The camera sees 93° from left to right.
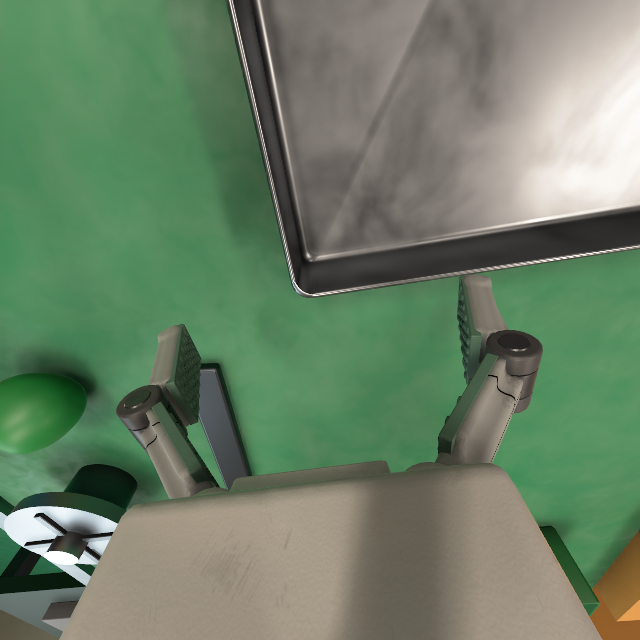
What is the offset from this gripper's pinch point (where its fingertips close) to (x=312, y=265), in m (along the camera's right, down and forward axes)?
(-0.006, -0.041, 0.069)

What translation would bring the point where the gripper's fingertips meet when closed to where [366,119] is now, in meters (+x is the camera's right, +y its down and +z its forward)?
(0.028, -0.122, 0.026)

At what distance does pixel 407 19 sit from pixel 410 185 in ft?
0.27

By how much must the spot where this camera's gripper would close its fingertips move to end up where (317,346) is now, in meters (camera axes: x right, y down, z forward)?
(-0.003, 0.024, 0.119)

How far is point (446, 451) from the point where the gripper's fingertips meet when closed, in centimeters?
9.3

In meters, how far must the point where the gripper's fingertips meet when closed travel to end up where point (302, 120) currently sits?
0.12

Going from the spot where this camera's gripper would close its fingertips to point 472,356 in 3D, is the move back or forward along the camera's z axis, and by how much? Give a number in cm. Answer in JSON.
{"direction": "back", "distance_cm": 4.7}

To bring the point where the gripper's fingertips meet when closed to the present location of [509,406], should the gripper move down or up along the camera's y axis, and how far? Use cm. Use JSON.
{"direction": "down", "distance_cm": 2.5}

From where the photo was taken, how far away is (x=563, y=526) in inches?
18.16

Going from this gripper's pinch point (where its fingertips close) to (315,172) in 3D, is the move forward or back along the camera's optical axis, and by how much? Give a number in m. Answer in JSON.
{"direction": "forward", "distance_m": 0.041}

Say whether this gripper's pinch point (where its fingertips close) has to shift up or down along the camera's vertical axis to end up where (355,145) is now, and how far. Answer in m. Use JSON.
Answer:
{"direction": "up", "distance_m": 0.110}

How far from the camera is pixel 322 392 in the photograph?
308 mm

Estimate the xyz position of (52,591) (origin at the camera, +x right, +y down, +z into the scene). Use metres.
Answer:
(-0.953, 0.967, 1.078)

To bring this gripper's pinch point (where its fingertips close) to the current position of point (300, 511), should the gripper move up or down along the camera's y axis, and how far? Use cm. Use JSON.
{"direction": "down", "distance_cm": 3.4}

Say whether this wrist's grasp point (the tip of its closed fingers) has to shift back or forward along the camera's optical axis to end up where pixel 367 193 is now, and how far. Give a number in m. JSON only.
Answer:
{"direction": "forward", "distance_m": 0.048}

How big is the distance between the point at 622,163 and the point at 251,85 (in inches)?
9.37

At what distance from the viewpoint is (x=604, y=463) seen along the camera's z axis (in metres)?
0.38

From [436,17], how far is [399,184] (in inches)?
3.24

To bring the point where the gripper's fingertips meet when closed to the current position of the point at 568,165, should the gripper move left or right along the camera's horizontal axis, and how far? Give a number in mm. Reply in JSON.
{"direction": "right", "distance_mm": 163}

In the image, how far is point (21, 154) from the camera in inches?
7.66
